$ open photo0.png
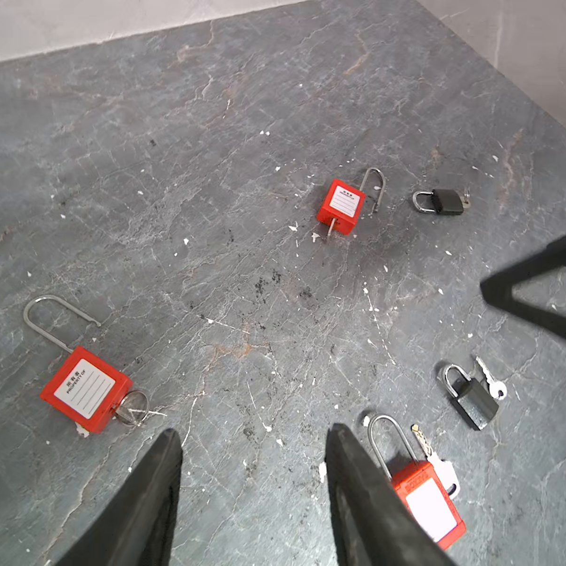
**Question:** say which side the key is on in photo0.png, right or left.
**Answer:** Right.

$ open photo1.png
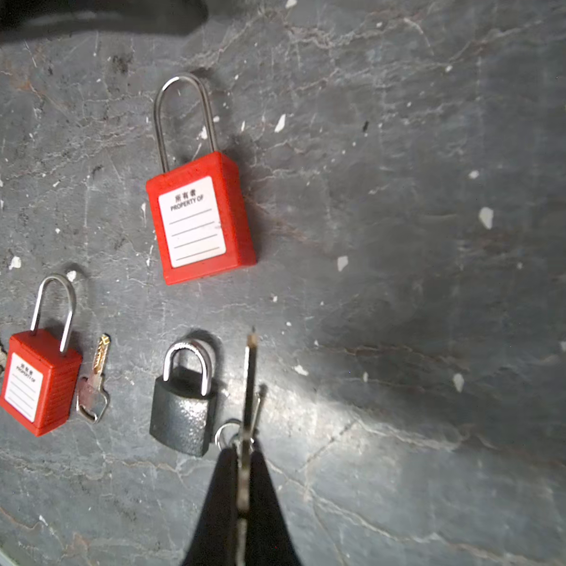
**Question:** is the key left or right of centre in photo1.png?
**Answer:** Left.

